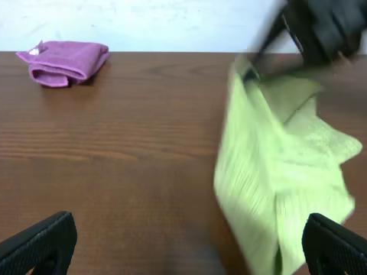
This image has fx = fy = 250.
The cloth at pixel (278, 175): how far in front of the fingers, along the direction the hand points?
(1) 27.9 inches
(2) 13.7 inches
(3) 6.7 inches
3
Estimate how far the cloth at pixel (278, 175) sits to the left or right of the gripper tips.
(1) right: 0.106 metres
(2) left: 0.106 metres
1
